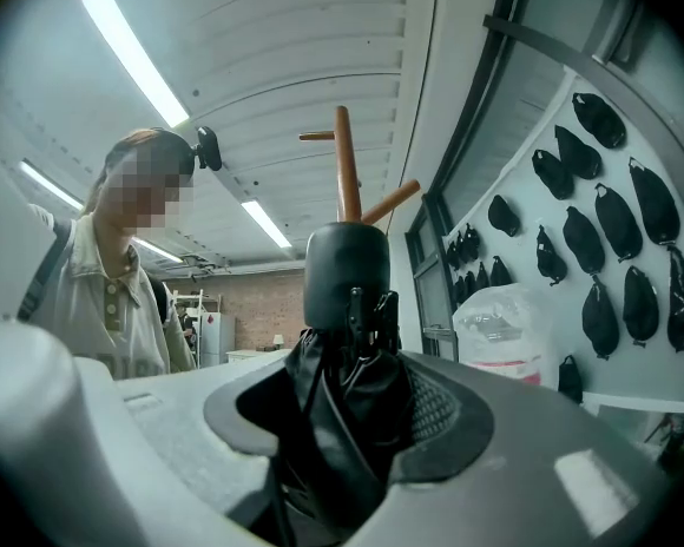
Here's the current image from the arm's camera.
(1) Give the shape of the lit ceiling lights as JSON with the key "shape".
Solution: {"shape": "long, narrow rectangle"}
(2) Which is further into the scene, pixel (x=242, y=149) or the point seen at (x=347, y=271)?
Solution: pixel (x=242, y=149)
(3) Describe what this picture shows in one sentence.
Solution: A fisheye view of an indoor workspace shows a person in a light collared shirt at left, a black padded object with wooden rods behind it in the middle, and many black bag-like items hanging on a pale wall at right.
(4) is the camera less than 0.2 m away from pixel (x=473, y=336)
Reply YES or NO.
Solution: NO
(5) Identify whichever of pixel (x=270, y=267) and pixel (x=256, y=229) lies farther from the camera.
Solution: pixel (x=270, y=267)
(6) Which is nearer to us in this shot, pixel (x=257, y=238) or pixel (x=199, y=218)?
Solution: pixel (x=199, y=218)
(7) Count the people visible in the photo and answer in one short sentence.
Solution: There is one person visible.
